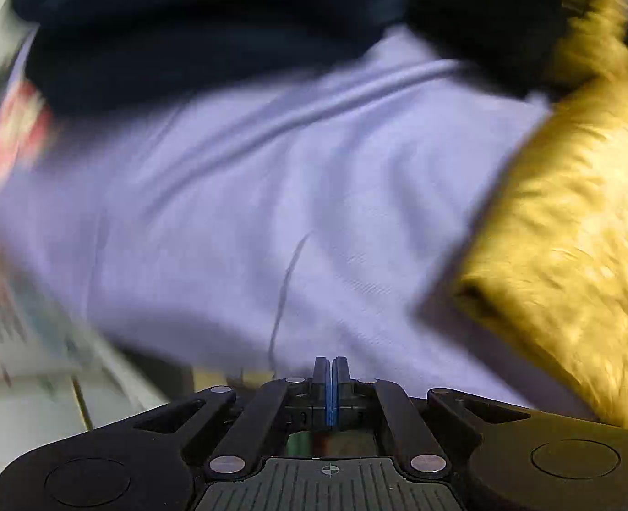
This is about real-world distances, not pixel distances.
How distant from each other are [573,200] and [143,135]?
0.26 m

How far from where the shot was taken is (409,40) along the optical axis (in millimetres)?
217

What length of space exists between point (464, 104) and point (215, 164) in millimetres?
165

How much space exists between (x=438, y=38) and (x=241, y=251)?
0.733ft

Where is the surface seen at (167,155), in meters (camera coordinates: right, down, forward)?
(-0.087, -0.061, 0.186)

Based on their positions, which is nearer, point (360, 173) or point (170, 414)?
point (170, 414)

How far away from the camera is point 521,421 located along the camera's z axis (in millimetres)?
63

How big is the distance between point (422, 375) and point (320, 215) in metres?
0.10

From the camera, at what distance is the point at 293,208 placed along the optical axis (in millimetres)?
177

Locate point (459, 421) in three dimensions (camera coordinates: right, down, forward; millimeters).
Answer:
(36, 40, 72)

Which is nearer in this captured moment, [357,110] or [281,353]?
[281,353]

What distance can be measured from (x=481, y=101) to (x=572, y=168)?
82 mm

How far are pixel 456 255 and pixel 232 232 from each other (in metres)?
0.12

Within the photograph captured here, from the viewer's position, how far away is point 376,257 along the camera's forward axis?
17.2cm

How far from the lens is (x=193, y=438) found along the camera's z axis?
67mm

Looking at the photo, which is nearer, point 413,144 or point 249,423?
point 249,423

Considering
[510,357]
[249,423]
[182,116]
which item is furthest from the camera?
[182,116]

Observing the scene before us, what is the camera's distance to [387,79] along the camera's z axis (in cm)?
20.3

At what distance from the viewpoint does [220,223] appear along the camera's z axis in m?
0.18

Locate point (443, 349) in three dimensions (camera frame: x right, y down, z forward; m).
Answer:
(0.065, 0.046, 0.159)

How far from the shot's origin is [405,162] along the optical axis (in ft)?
0.61

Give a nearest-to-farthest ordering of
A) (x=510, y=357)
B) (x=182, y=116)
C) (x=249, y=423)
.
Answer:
(x=249, y=423)
(x=510, y=357)
(x=182, y=116)

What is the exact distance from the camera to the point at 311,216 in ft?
0.58
